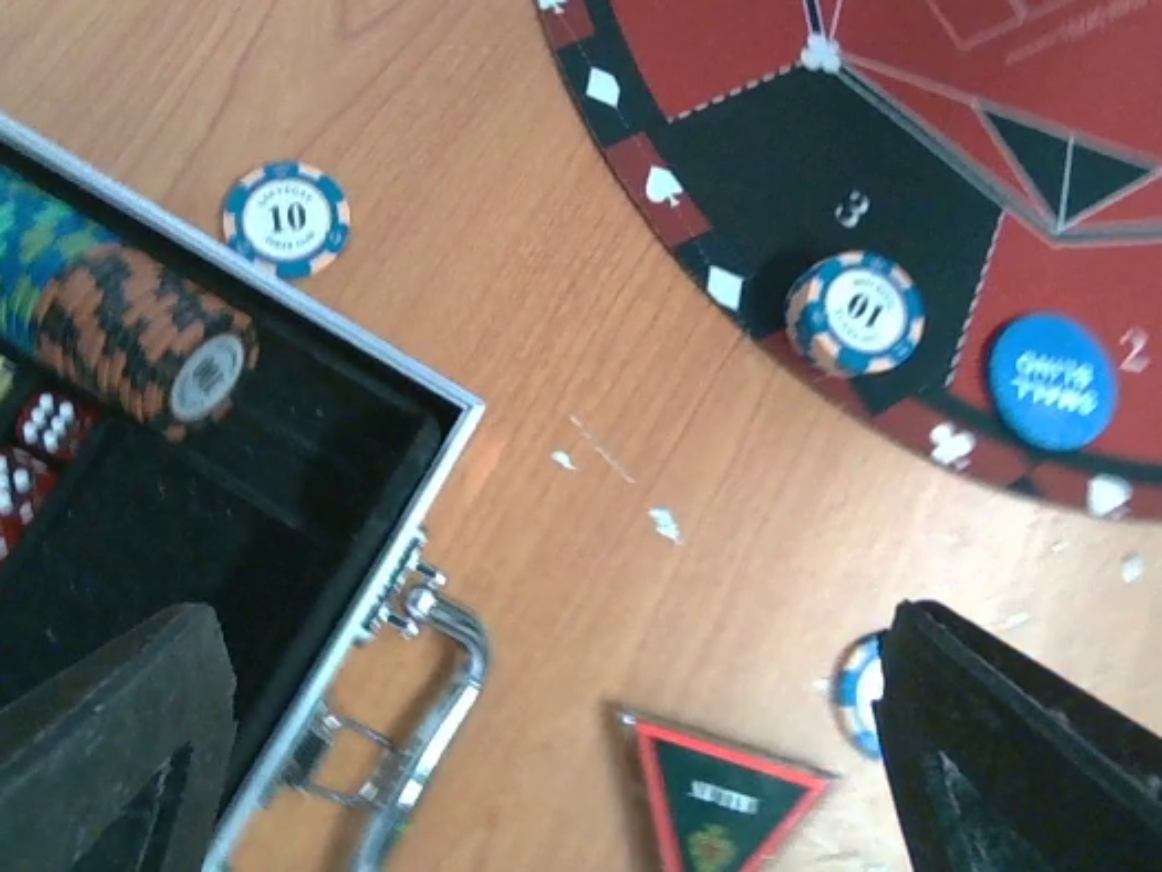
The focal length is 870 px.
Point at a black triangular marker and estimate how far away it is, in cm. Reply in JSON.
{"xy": [727, 804], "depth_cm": 24.8}
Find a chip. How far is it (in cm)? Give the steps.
Position in the image: (288, 213)
Endpoints: (231, 189), (343, 246)
Size in the image = sqrt((343 - 231)^2 + (246 - 189)^2) = 126 px
True size ≈ 4.1 cm
Depth = focal length * true size / size in the image = 870 * 4.1 / 126 = 28.3 cm
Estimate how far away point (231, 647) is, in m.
0.237
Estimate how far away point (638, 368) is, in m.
0.288
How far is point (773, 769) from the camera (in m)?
0.252
